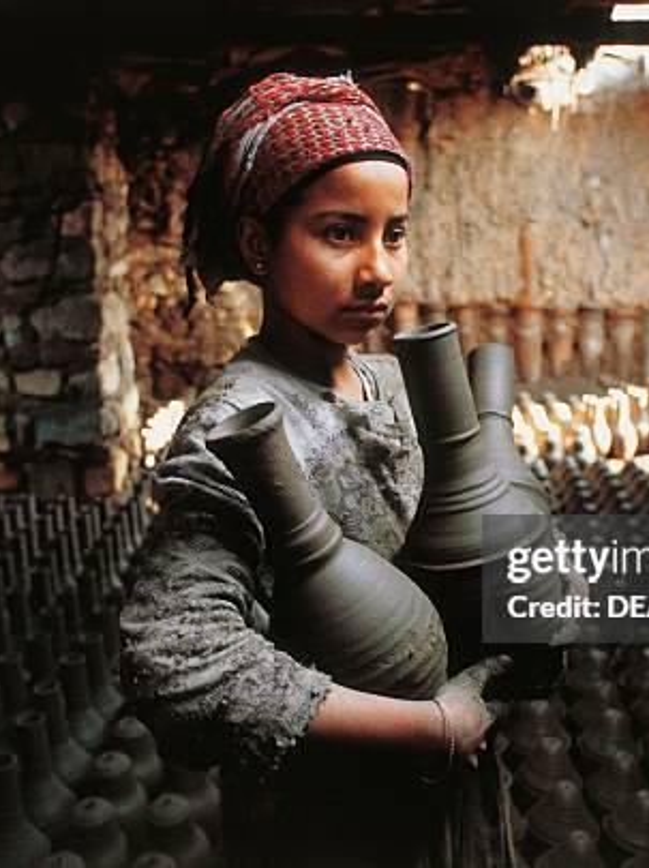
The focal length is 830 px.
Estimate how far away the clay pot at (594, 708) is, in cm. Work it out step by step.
Endpoints: (615, 683), (571, 729)
Actual span ≈ 19.1 cm
Span in the image = √((615 - 571)² + (729 - 683)²) = 64 px
Depth = focal length · actual span / span in the image = 830 · 19.1 / 64 = 247.7 cm
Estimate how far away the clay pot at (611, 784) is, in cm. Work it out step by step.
Endpoints: (588, 797), (639, 761)
Actual span ≈ 15.8 cm
Span in the image = √((639 - 588)² + (797 - 761)²) = 62 px
Depth = focal length · actual span / span in the image = 830 · 15.8 / 62 = 211.5 cm
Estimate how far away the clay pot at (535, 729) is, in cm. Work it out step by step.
Endpoints: (520, 702), (520, 762)
Actual span ≈ 17.3 cm
Span in the image = 762 - 702 = 60 px
Depth = focal length · actual span / span in the image = 830 · 17.3 / 60 = 239.3 cm
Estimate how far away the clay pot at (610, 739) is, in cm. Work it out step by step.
Endpoints: (575, 746), (633, 727)
Actual span ≈ 17.1 cm
Span in the image = √((633 - 575)² + (746 - 727)²) = 61 px
Depth = focal length · actual span / span in the image = 830 · 17.1 / 61 = 232.7 cm
